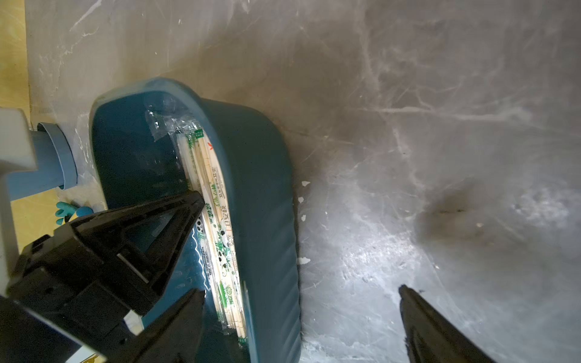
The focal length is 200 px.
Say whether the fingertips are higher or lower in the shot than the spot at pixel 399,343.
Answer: higher
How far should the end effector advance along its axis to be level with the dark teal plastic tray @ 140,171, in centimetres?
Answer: 10.4 centimetres
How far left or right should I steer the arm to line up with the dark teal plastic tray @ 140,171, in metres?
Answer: left: 0.139 metres
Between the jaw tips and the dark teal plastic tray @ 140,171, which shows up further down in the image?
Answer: the jaw tips
